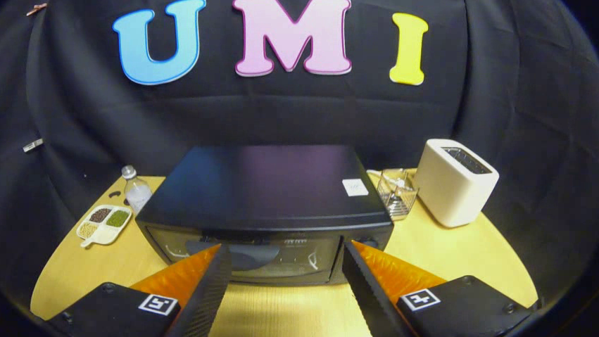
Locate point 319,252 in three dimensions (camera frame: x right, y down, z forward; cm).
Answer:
(2.4, 11.3, 25.4)

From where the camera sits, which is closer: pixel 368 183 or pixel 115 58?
pixel 368 183

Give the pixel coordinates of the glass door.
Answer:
(255, 255)

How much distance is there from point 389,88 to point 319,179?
62.1 cm

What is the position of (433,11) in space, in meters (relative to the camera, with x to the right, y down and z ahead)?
(0.542, -0.678, 0.567)

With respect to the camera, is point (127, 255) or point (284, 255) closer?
point (284, 255)

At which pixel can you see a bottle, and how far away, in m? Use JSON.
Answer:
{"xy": [136, 188], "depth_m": 0.373}

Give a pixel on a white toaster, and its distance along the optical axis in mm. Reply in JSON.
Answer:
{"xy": [455, 181], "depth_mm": 385}

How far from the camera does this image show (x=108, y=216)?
0.426 metres

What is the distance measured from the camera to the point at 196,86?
653 millimetres

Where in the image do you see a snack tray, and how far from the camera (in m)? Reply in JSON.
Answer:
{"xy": [104, 224], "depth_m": 0.403}

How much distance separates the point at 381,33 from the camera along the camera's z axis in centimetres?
61.8

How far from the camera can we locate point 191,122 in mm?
716

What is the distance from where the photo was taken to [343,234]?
235 mm

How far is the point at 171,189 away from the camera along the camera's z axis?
0.921ft

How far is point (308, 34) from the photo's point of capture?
0.605 metres

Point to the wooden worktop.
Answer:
[276,328]

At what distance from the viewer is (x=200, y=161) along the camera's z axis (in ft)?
1.141

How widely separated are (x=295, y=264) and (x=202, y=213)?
136 millimetres

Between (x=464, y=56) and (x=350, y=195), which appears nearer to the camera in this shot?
(x=350, y=195)

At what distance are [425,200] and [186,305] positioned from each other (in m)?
0.561

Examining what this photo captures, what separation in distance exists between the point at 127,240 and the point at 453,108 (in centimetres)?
123.9
